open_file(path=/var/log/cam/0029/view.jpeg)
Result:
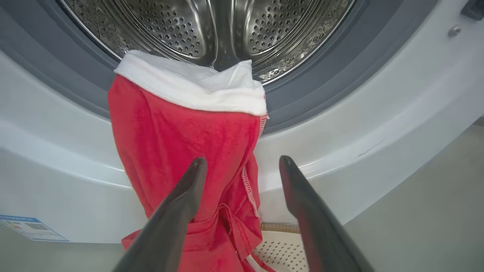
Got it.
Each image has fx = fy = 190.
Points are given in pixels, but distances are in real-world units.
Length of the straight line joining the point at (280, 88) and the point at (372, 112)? 0.096m
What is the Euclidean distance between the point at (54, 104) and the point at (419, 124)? 0.371m
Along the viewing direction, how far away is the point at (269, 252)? 0.352m
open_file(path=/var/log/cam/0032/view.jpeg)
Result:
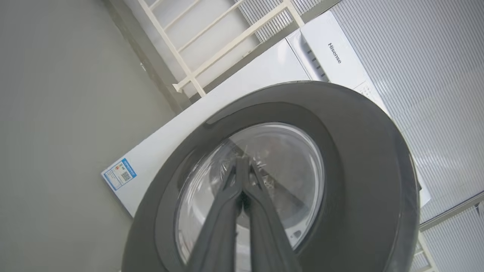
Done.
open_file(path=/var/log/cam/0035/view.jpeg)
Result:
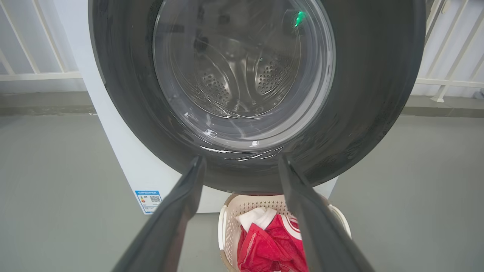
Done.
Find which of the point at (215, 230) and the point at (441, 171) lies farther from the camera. the point at (441, 171)
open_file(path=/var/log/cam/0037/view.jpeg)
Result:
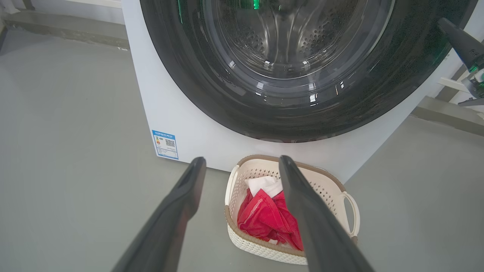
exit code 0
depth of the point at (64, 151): 0.507m
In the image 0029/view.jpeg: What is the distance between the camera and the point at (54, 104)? 0.176m
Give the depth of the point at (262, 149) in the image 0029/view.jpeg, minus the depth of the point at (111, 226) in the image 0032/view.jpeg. -0.324m
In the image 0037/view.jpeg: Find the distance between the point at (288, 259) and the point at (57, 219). 0.544m
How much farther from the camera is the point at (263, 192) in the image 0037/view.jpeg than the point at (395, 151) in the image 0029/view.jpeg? 0.268m
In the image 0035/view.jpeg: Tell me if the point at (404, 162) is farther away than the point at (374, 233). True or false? true
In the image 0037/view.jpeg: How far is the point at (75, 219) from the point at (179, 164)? 0.279m
